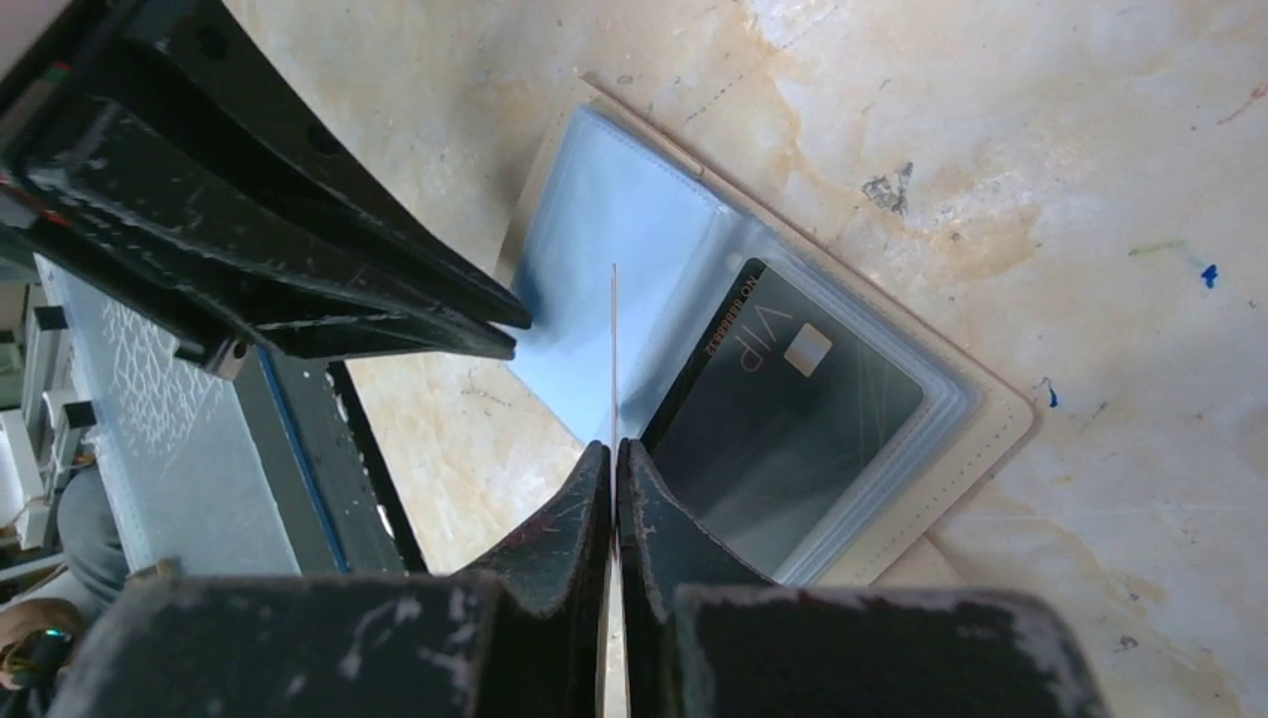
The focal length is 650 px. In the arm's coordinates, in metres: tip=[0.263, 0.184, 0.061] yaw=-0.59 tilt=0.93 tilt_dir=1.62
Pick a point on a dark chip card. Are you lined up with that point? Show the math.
Dark chip card: at (785, 407)
Where the gripper would land if lowered vertically: (706, 420)
Error right in the image ≈ 0.023 m
Error up in the image ≈ 0.007 m
Image right, in the arm's axes = (cos(yaw), sin(yaw)) = (cos(-0.59), sin(-0.59)) = (0.831, -0.556)
Image up, in the arm's axes = (-sin(yaw), cos(yaw)) = (0.556, 0.831)
Move = error right × image right + error up × image up = 0.023 × (0.831, -0.556) + 0.007 × (0.556, 0.831) = (0.023, -0.007) m
New position = tip + move = (0.263, 0.184) + (0.023, -0.007) = (0.286, 0.177) m
Length of the move = √(0.023² + (-0.007)²) = 0.024 m
Lined up (within 0.02 m)? 0.024 ≥ 0.02, so no
